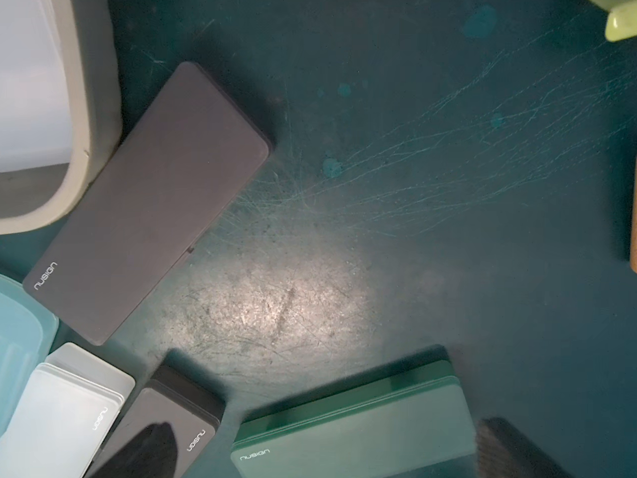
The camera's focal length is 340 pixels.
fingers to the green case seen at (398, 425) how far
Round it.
About 0.20 m.
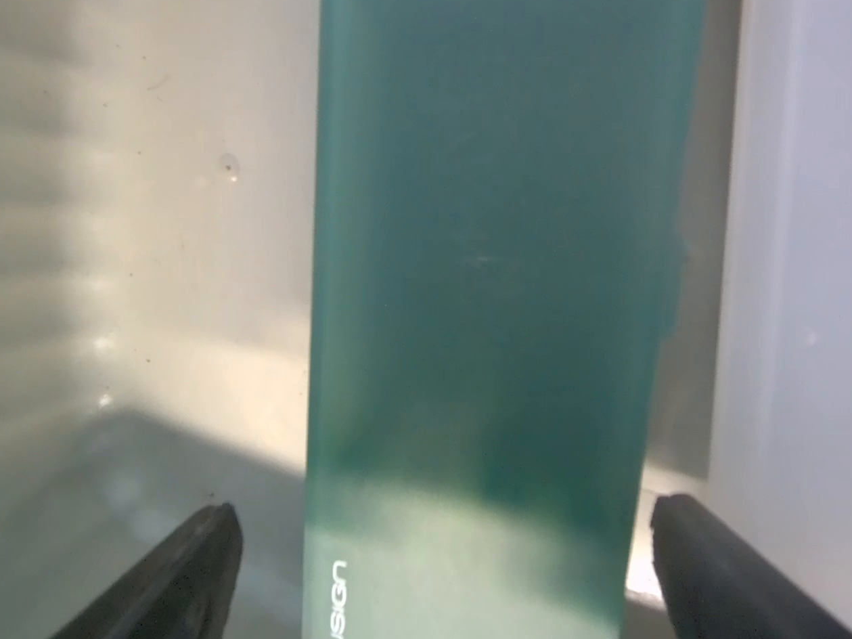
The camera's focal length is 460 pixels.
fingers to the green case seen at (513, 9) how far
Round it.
About 0.10 m.
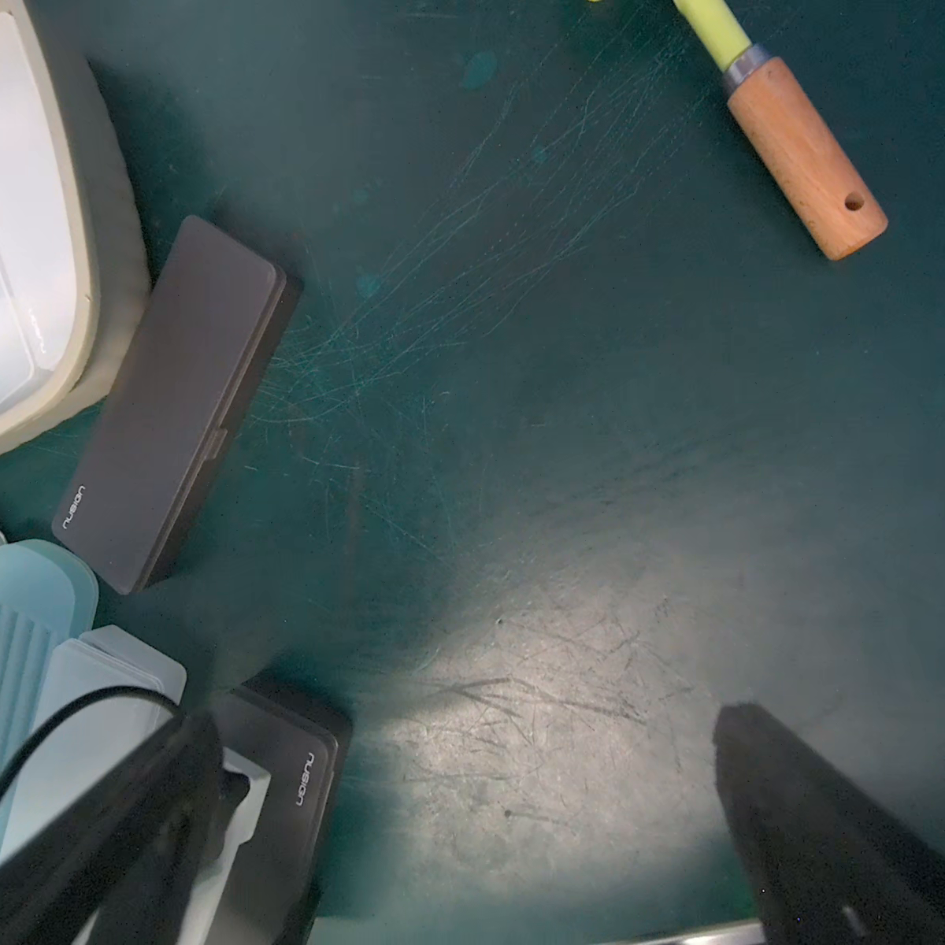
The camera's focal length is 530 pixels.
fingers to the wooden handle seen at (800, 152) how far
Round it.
About 0.25 m.
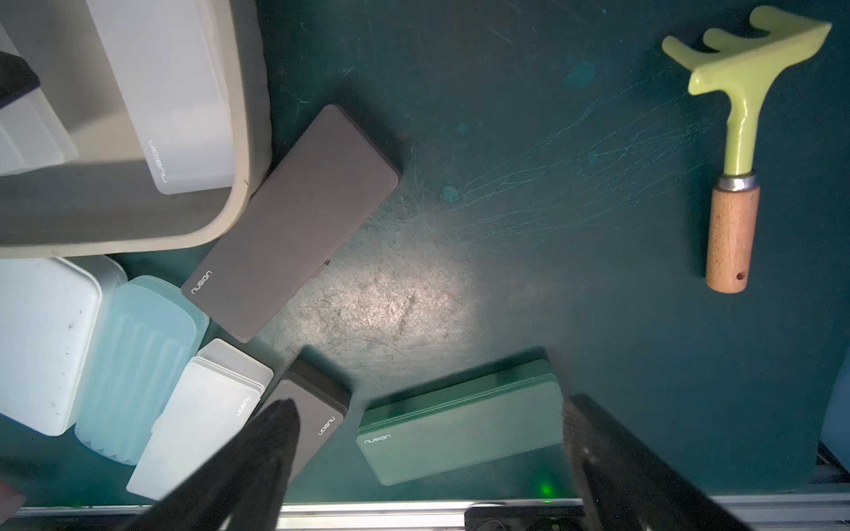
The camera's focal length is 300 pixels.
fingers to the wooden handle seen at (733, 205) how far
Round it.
About 0.25 m.
